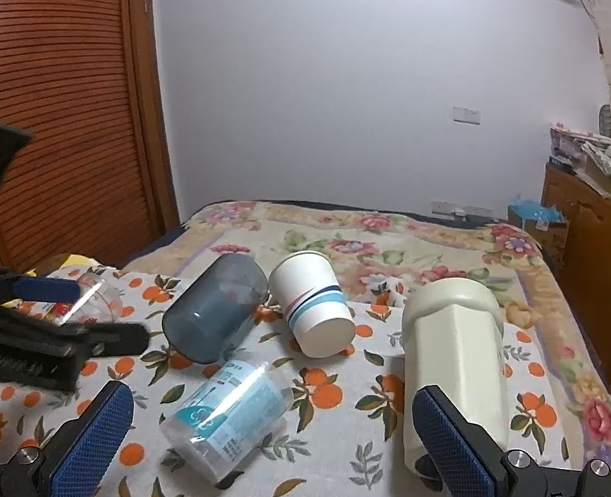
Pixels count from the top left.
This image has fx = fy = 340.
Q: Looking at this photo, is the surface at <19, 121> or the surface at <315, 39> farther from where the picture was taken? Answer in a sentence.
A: Measured from the camera, the farther of the surface at <19, 121> and the surface at <315, 39> is the surface at <315, 39>.
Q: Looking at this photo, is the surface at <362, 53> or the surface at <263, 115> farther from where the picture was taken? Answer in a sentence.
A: Measured from the camera, the farther of the surface at <362, 53> and the surface at <263, 115> is the surface at <263, 115>.
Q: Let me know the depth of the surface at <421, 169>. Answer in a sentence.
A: The z-distance from the camera to the surface at <421, 169> is 6.6 feet.
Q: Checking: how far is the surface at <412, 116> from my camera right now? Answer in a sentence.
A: The distance from the camera to the surface at <412, 116> is 6.1 feet.
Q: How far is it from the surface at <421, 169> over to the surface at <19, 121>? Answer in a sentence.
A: The estimated distance from the surface at <19, 121> to the surface at <421, 169> is 6.7 feet.
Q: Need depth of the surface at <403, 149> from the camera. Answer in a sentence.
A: The distance between the camera and the surface at <403, 149> comes out to 6.5 feet.
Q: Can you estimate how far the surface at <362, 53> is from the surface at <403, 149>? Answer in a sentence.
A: The direct distance between the surface at <403, 149> and the surface at <362, 53> works out to 2.1 feet.
